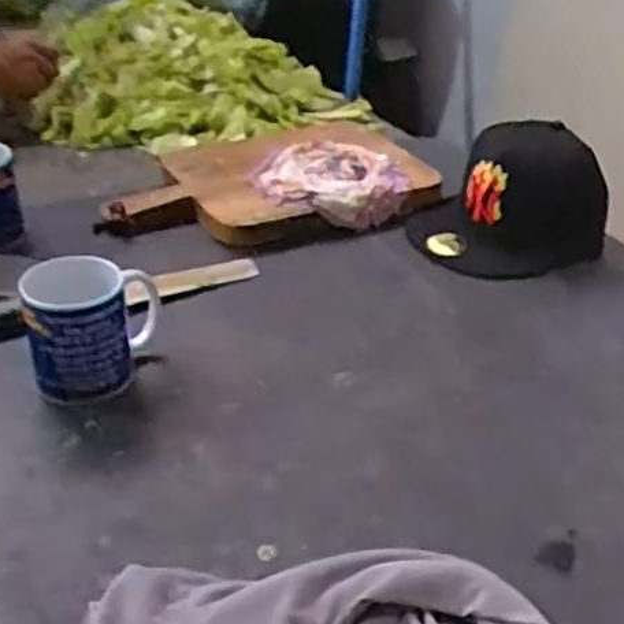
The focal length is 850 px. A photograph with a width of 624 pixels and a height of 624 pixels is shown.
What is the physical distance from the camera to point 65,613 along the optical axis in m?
0.52

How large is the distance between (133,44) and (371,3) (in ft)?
2.55

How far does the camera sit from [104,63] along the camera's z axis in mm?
1308

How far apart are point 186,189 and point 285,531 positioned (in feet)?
1.71

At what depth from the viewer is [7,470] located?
0.63 m

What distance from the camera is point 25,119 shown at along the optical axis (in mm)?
1244

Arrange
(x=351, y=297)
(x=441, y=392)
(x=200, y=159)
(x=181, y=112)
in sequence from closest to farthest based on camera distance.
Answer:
(x=441, y=392) → (x=351, y=297) → (x=200, y=159) → (x=181, y=112)

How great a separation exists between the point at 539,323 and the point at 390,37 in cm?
126.6

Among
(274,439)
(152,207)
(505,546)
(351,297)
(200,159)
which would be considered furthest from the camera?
(200,159)

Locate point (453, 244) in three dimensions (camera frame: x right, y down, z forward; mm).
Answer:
(154, -74, 930)

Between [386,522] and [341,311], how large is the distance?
0.911ft

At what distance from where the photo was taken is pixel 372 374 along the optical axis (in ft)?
2.52

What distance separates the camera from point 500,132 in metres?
0.94

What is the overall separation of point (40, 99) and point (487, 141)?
0.70 meters

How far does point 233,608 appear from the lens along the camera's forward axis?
49.1 centimetres

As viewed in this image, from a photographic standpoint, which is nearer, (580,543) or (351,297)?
(580,543)

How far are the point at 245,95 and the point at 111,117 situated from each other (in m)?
0.20

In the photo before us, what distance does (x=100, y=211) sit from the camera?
3.083ft

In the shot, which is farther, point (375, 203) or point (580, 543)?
point (375, 203)

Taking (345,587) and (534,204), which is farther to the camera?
(534,204)

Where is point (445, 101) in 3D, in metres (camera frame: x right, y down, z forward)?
(0.320, -0.504, 2.057)

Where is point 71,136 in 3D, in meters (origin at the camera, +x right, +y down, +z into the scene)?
(-0.345, -0.253, 1.230)

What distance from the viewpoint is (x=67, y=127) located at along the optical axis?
122.3 centimetres
